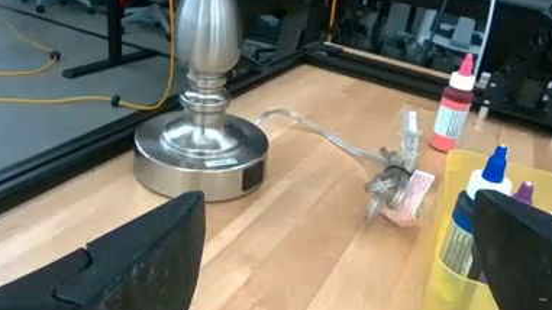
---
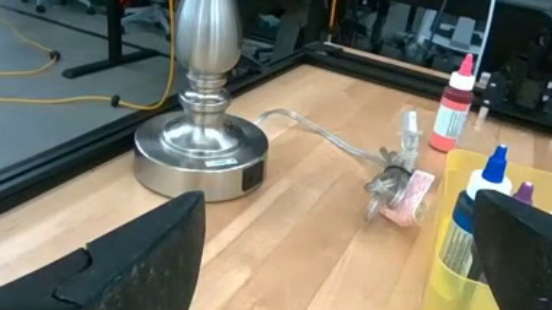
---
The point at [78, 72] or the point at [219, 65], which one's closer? The point at [219, 65].
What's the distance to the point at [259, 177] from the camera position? Approx. 439 mm.
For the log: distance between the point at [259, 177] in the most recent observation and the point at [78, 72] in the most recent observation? Approx. 2308 mm.
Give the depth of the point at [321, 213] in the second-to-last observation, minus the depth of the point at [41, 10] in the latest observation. -2949 mm.
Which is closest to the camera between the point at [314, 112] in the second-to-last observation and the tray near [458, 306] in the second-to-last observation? The tray near [458, 306] in the second-to-last observation.
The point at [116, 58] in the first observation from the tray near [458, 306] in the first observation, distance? Approx. 2597 mm.
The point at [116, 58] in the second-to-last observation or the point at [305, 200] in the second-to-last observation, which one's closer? The point at [305, 200] in the second-to-last observation.
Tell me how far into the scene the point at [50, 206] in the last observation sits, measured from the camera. Approx. 380 mm.
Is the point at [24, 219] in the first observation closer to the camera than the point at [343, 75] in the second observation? Yes.
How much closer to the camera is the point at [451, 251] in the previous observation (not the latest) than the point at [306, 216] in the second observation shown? 108 mm.
